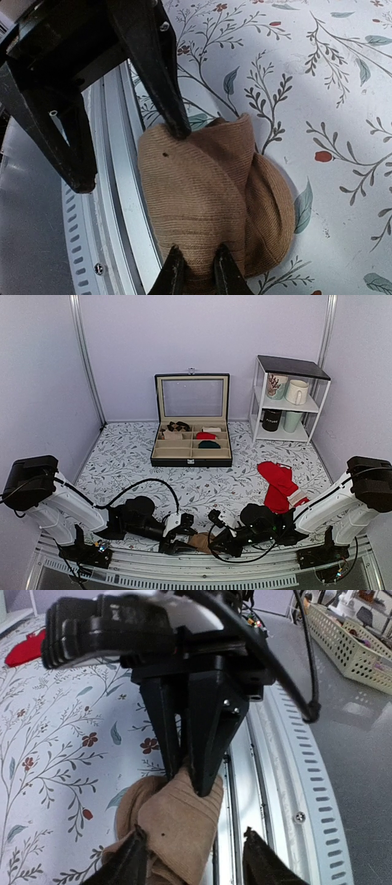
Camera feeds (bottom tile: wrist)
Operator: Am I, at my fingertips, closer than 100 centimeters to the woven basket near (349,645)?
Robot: Yes.
